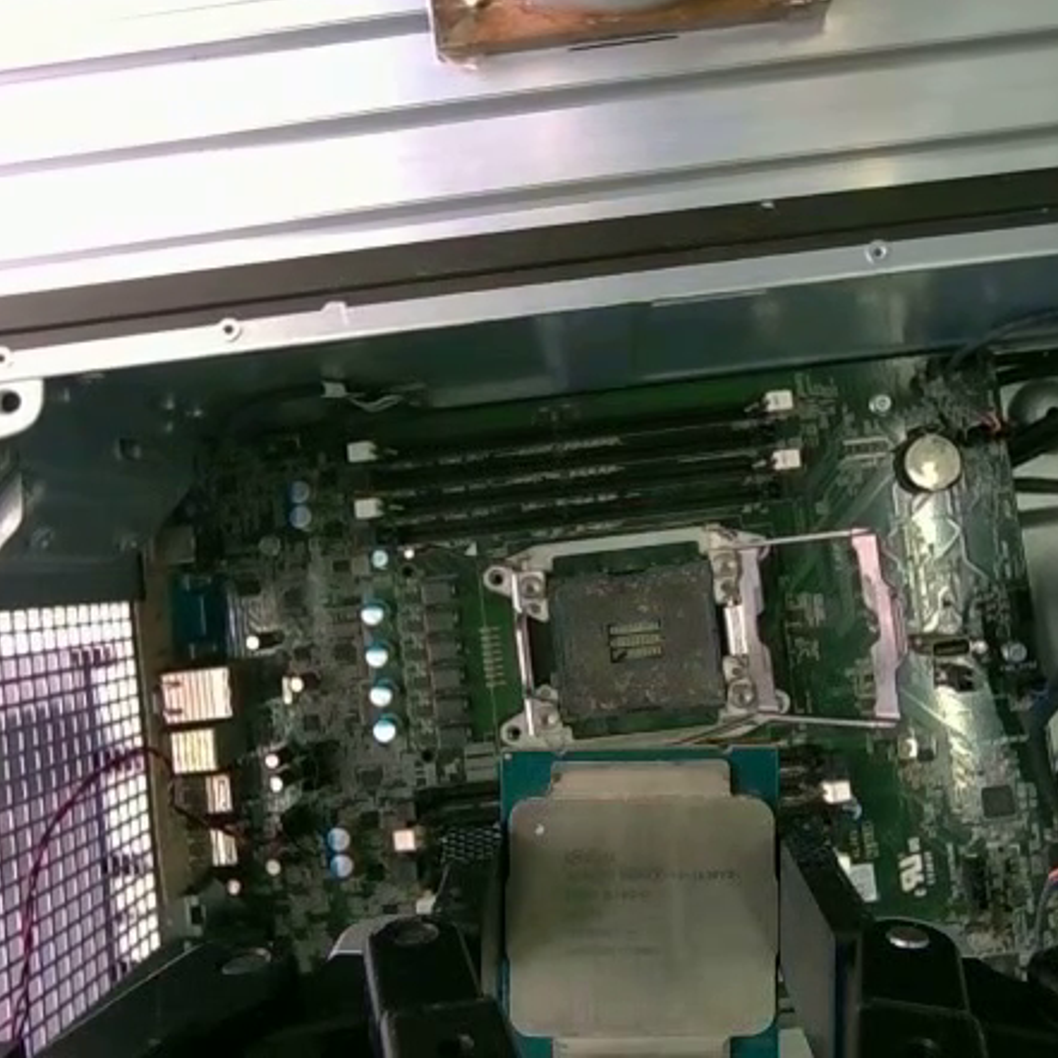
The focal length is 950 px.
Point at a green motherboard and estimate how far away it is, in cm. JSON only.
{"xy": [441, 590], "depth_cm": 34.1}
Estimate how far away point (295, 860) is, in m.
0.335
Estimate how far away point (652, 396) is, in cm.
34.5
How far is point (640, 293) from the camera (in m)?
0.198
